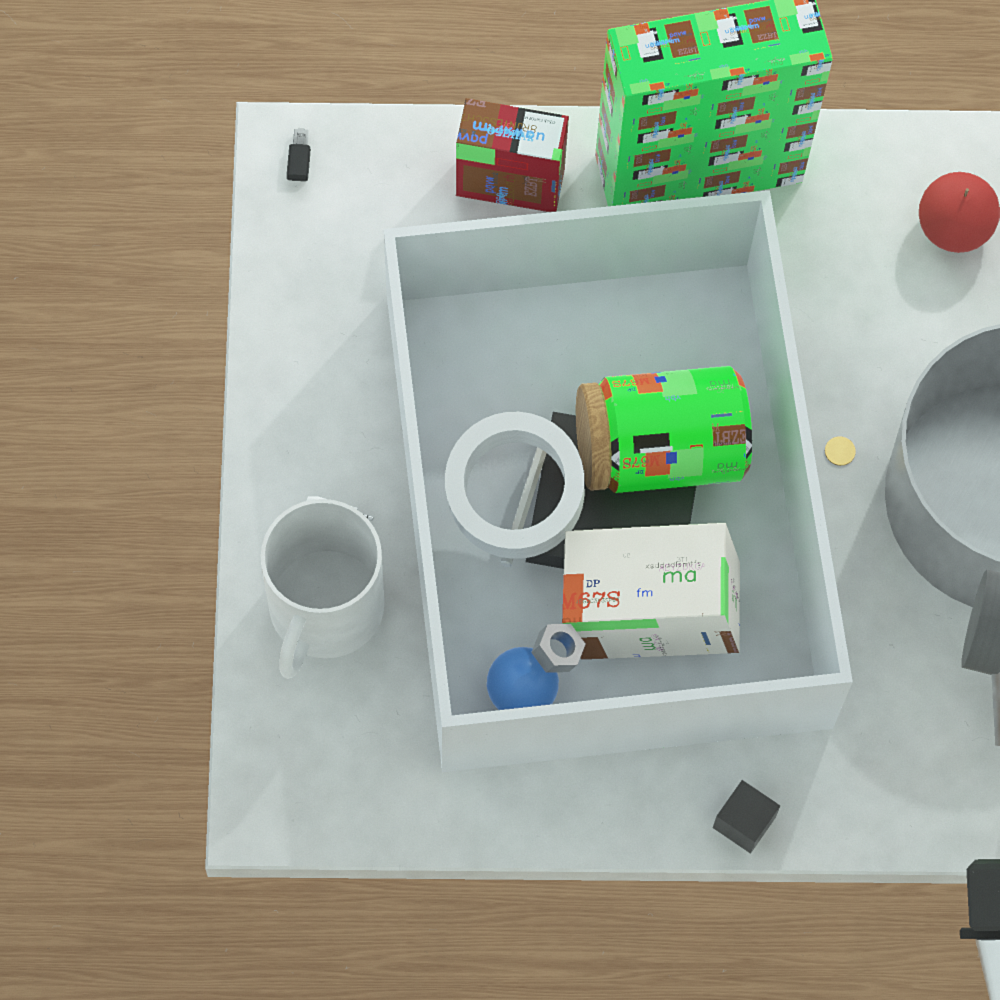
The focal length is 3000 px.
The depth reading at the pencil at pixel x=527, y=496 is 7.6 feet.
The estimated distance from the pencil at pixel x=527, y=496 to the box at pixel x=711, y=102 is 1.1 feet.
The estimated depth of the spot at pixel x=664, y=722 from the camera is 7.3 feet.
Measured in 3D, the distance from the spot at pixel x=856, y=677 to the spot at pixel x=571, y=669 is 0.8 feet.
